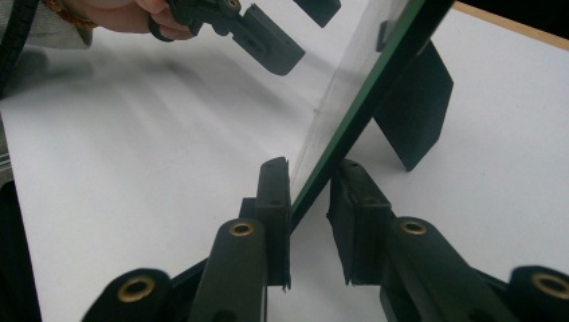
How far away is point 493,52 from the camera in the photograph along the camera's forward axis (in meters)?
0.315

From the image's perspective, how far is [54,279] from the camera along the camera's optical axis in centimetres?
14.5

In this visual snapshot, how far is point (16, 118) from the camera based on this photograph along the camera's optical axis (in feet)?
0.727

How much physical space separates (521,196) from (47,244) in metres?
0.286

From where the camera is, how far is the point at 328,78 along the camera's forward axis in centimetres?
27.2

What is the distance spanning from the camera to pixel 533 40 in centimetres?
33.6

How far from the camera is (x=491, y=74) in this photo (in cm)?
28.6

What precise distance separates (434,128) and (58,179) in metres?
0.244

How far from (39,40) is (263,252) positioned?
288 mm

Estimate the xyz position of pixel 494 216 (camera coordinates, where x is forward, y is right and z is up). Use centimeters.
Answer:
(17.8, 13.0, -3.4)

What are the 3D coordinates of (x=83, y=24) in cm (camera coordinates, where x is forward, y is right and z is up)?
(23.4, -16.2, 11.0)

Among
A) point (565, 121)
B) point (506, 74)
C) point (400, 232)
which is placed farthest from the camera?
point (506, 74)

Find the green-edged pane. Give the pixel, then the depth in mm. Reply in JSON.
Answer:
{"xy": [363, 87], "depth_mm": 65}

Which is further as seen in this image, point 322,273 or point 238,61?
point 238,61

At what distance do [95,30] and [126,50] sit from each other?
0.061 m

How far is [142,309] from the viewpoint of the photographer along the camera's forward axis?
0.051m

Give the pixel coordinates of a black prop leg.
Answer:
(418, 113)

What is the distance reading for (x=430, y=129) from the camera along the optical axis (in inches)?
7.38

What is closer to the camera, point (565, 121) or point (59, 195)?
point (59, 195)
